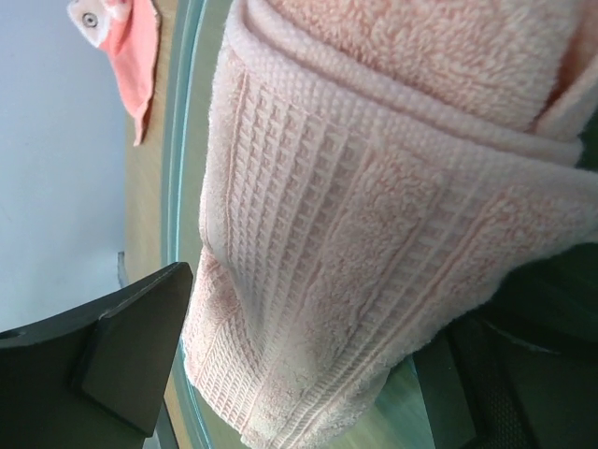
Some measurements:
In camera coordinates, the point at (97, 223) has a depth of 0.865 meters.
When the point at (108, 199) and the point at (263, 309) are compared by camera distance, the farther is the point at (108, 199).
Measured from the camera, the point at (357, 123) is 0.074 meters away.
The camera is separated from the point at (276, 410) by 0.135 meters.
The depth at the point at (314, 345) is 0.110 meters.
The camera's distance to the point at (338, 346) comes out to 0.107 meters.
